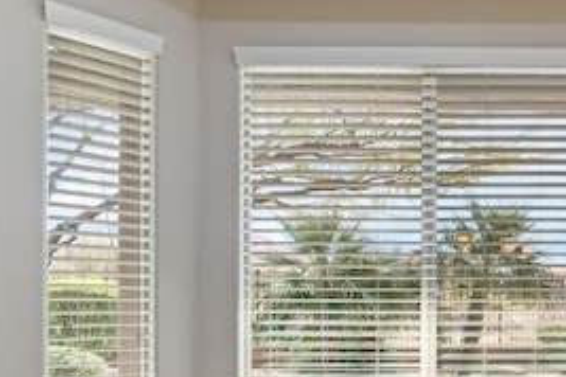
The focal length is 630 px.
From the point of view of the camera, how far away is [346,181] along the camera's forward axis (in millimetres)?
2901

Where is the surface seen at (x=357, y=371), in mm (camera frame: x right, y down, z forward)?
(333, 829, 2790)

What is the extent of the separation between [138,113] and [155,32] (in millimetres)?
355

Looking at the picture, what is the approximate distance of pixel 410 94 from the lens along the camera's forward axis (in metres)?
2.90

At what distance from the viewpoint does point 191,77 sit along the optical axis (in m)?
3.10

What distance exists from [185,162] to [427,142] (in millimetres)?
1078

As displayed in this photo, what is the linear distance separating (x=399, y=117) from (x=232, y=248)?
0.96m

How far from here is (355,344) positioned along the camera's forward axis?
2804 mm

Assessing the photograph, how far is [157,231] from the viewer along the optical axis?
2.92m

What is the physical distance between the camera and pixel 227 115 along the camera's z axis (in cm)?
305

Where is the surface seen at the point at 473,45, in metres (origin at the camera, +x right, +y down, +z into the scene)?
(0.86, -0.64, 2.83)

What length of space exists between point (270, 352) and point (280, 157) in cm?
89

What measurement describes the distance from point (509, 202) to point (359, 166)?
70cm

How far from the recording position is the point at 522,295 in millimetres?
2668

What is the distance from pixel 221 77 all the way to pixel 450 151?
1085mm

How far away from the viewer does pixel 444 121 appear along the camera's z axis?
2.85 meters

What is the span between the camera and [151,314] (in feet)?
9.42

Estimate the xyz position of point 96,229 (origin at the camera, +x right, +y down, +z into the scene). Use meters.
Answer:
(-0.73, 0.19, 2.82)
